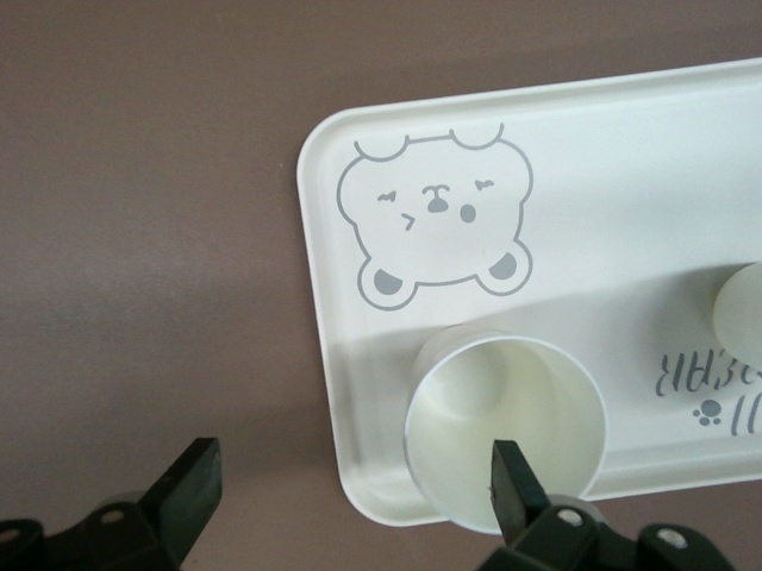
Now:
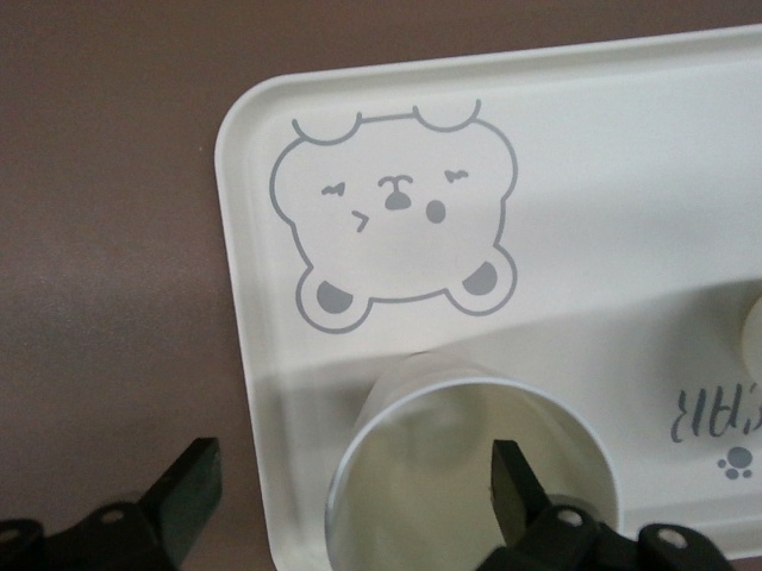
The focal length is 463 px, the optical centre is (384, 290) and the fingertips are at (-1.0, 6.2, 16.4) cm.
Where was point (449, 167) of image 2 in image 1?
[478, 177]
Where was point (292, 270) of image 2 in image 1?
[354, 261]
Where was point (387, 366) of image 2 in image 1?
[430, 336]
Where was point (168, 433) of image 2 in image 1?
[256, 389]
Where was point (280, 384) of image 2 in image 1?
[345, 351]
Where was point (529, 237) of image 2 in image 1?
[542, 233]
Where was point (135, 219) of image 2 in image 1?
[230, 222]
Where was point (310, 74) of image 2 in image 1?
[369, 108]
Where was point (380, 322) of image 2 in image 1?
[424, 301]
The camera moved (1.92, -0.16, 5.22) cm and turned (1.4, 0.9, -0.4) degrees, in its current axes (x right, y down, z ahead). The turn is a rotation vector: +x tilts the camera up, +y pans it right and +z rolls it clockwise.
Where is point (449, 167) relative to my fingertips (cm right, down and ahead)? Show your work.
Match in image 1: (478, 177)
Lens distortion: small
With the camera's turn undone = (478, 177) rotated by (-1.4, -0.9, 0.4) degrees = (471, 190)
Disparity in y = 190 − 167 = 23 px
Pixels from centre = 190 − 290 = -100 px
Depth = (focal length × move down − pixels from centre × move ahead) ÷ disparity = (463 × (-0.16) − (-100) × 5.22) ÷ 23 = (-74.08 − (-522)) ÷ 23 = 447.92 ÷ 23 = 19.5 cm
Right of the camera = (x − centre x) × depth ÷ focal length = (449 − 384) × 19.5 ÷ 463 = 2.7 cm
Down from the camera = (y − centre y) × depth ÷ focal length = (167 − 290) × 19.5 ÷ 463 = -5.2 cm
From the fingertips = (right, down, depth) − fingertips = (2.7, -5.2, 19.5) − (-1.0, 6.2, 16.4) = (3.7, -11.4, 3.1) cm
Would the fingertips close on that exact spot? no
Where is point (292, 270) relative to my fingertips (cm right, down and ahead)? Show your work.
Match in image 1: (354, 261)
Lens distortion: small
With the camera's turn undone = (354, 261) rotated by (-1.4, -0.9, 0.4) degrees = (347, 272)
Disparity in x = 347 − 292 = 55 px
Pixels from centre = 347 − 384 = -37 px
Depth = (focal length × move right − pixels from centre × move ahead) ÷ disparity = (463 × 1.92 − (-37) × 5.22) ÷ 55 = (888.96 − (-193.14)) ÷ 55 = 1082.1 ÷ 55 = 19.7 cm
Right of the camera = (x − centre x) × depth ÷ focal length = (292 − 384) × 19.7 ÷ 463 = -3.9 cm
Down from the camera = (y − centre y) × depth ÷ focal length = (270 − 290) × 19.7 ÷ 463 = -0.9 cm
From the fingertips = (right, down, depth) − fingertips = (-3.9, -0.9, 19.7) − (-1.0, 6.2, 16.4) = (-2.9, -7.1, 3.3) cm
Would the fingertips close on that exact spot? no
